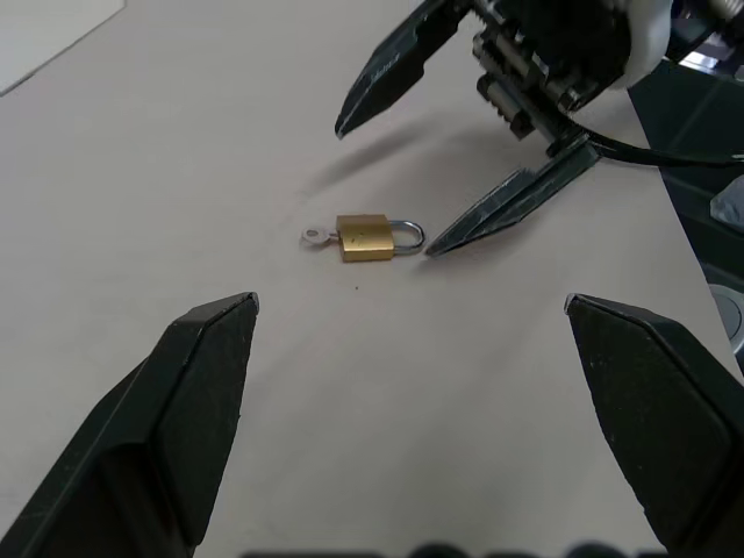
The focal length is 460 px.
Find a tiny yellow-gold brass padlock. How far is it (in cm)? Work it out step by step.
Location: (365, 235)
Edge pixels: (338, 239), (392, 236)
Size in the image = √((392 - 338)² + (239 - 236)²) = 54 px
Physical size ≈ 2.7 cm
Depth = focal length × physical size / size in the image = 460 × 2.7 / 54 = 23.0 cm
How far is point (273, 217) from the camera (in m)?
0.236
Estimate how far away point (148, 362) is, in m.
0.068
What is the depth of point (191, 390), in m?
0.067
